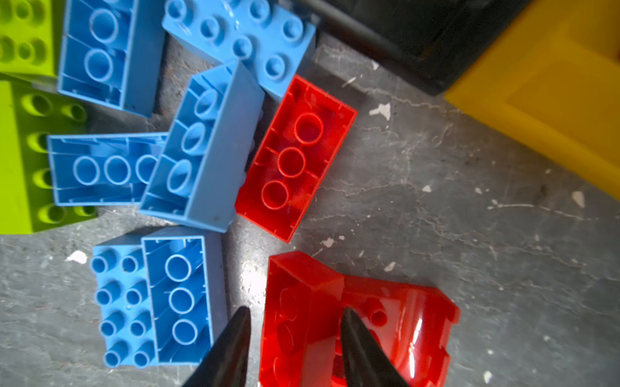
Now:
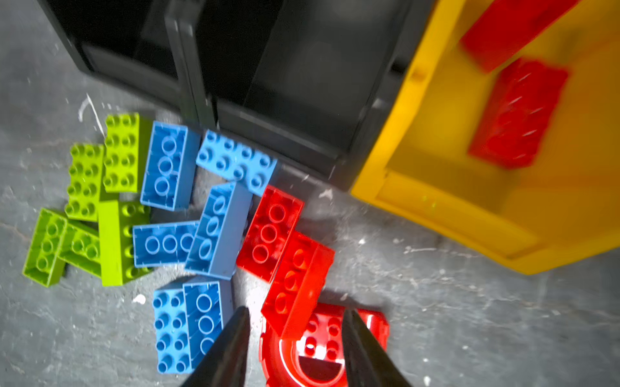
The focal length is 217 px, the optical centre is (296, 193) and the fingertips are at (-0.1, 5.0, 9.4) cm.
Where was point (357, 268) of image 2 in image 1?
[414, 227]
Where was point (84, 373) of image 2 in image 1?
[1, 356]
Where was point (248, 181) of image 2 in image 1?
[259, 67]
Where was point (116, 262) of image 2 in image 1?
[17, 195]
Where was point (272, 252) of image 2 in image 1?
[294, 193]
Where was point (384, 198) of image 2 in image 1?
[519, 103]
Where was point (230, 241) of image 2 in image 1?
[224, 167]
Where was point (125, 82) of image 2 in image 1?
out of view
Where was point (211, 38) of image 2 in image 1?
out of view
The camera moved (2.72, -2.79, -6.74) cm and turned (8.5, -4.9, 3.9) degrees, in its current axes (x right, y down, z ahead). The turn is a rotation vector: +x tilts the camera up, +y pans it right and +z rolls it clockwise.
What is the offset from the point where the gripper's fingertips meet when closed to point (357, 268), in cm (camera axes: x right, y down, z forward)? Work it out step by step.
Same point in image 1: (414, 227)
Lens distortion: small
Corrected for the turn = (414, 227) rotated by (-8.5, 4.9, -3.9) degrees = (447, 254)
Parallax in x = 447 - 357 = 90 px
Pixels from centre = 447 - 296 = 151 px
Depth = (focal length * move right - pixels from centre * move ahead) / parallax = (217 * 2.72 - 151 * (-6.74)) / 90 = (590.24 - (-1017.74)) / 90 = 1607.98 / 90 = 17.9 cm
Right of the camera: about 5.0 cm
Down from the camera: about 5.8 cm
From the fingertips = (right, down, depth) - fingertips = (5.0, 5.8, 17.9) - (-0.1, 5.0, 9.4) = (5.1, 0.8, 8.5) cm
Between the fingers? no
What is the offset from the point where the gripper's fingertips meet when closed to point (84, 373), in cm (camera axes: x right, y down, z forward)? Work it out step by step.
Same point in image 1: (1, 356)
Lens distortion: small
Corrected for the turn = (1, 356) rotated by (-8.5, 4.9, -3.9) degrees = (27, 411)
Parallax in x = 27 - 84 = -57 px
Pixels from centre = 27 - 296 = -269 px
Depth = (focal length * move right - pixels from centre * move ahead) / parallax = (217 * 2.72 - (-269) * (-6.74)) / (-57) = (590.24 - 1813.06) / (-57) = -1222.82 / (-57) = 21.5 cm
Right of the camera: about -21.1 cm
Down from the camera: about 16.9 cm
From the fingertips = (right, down, depth) - fingertips = (-21.1, 16.9, 21.5) - (-0.1, 5.0, 9.4) = (-21.0, 11.9, 12.1) cm
Between the fingers? no
